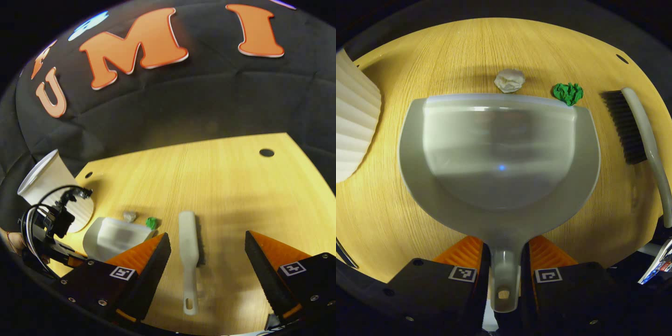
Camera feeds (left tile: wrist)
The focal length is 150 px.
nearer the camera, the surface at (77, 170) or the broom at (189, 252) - the broom at (189, 252)
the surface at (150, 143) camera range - 0.586 metres
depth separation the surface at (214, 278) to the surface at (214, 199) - 0.143 metres
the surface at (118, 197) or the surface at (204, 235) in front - the surface at (204, 235)
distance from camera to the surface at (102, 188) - 0.527 metres
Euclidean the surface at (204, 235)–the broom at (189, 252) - 0.070 metres
